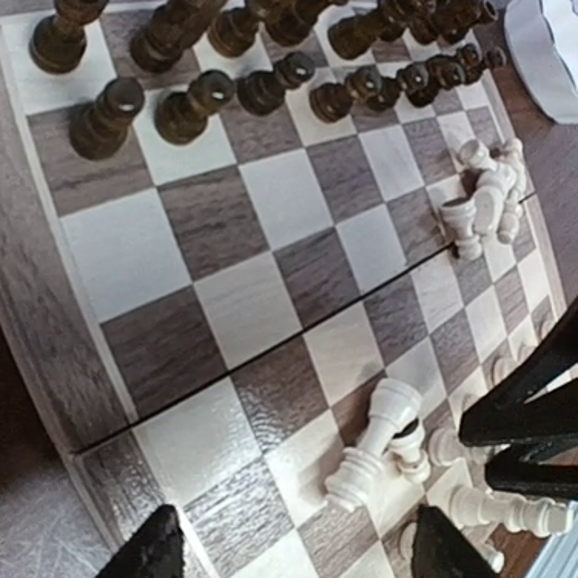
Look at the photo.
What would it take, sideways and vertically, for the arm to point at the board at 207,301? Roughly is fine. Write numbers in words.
Twenty-seven millimetres to the left and fifteen millimetres up

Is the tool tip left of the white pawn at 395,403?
Yep

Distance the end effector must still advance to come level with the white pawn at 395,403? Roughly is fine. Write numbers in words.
Seventy-five millimetres

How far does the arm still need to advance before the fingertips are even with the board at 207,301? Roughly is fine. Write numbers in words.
Sixty-nine millimetres

